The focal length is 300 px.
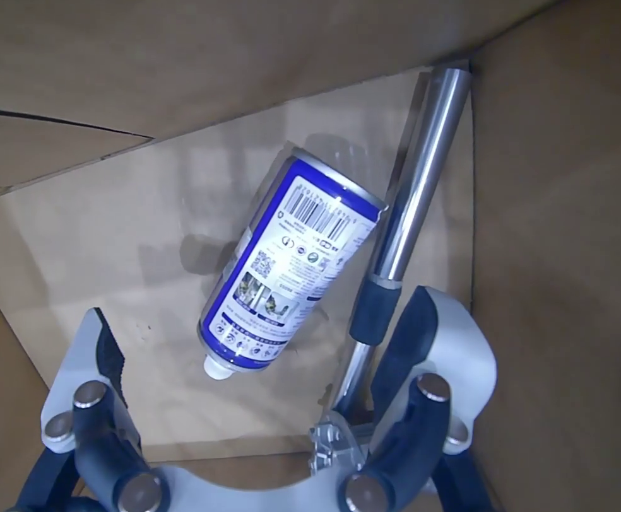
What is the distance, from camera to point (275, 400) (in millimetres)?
201

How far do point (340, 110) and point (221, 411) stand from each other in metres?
0.202

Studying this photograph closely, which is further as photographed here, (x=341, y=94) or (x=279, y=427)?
(x=279, y=427)

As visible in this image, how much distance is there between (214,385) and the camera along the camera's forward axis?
19.6 centimetres

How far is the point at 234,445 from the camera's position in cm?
21.4

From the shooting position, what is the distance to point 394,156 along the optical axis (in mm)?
158

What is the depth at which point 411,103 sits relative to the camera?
15.2 cm

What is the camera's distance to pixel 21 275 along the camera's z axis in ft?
0.554

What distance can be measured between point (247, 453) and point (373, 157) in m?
0.219

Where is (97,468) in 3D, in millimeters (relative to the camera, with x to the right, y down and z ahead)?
(-47, 48, 58)

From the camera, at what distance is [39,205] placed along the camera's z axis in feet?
0.511

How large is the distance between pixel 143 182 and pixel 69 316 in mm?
109

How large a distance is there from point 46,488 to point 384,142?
0.174 m

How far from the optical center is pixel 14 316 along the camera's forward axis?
0.178 meters

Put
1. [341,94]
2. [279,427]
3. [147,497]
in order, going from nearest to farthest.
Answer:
[147,497] < [341,94] < [279,427]

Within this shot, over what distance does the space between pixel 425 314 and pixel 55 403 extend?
0.359ft

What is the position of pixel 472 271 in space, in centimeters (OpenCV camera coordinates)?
(8.6, 1.0, 17.6)

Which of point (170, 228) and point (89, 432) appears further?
point (170, 228)

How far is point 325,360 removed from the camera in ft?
0.627

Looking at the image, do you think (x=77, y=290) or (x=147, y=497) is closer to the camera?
(x=147, y=497)

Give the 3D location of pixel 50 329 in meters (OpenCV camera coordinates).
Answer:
(-0.177, 0.051, 0.182)

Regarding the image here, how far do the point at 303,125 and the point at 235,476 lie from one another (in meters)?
0.235

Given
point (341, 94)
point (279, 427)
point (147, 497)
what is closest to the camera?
point (147, 497)
